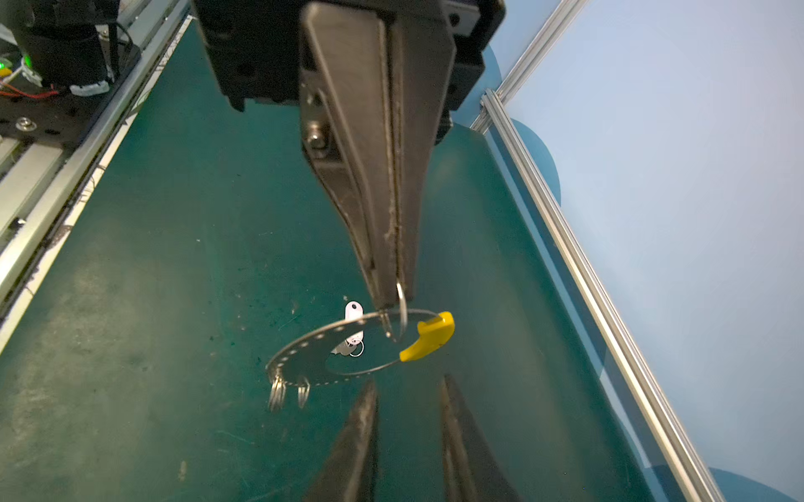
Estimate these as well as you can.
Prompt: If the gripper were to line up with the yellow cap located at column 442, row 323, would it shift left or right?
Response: Right.

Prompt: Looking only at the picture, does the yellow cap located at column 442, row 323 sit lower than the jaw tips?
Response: No.

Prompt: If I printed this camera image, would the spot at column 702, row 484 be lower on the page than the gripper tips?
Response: Yes.

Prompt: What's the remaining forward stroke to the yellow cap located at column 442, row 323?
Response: 17 millimetres.

